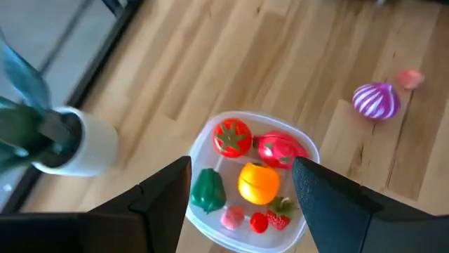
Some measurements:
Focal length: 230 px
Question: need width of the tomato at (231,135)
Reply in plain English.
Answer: Just about 5.0 cm.

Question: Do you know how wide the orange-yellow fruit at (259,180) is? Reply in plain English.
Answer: 5.1 cm

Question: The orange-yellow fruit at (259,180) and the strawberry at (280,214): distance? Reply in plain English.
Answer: Looks like 5.1 cm.

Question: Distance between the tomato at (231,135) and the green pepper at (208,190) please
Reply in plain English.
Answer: approx 7.5 cm

